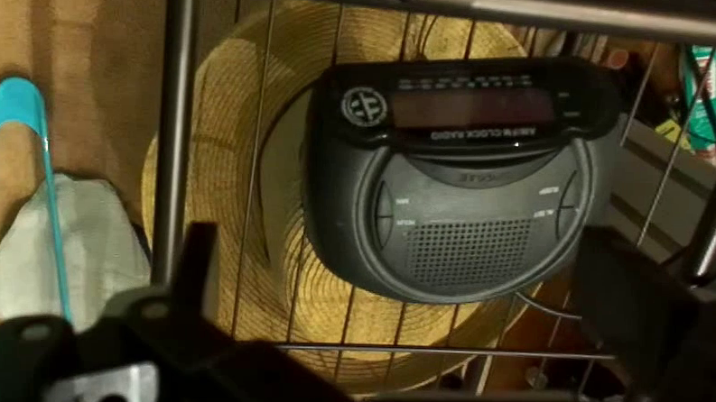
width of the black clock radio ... 131 mm
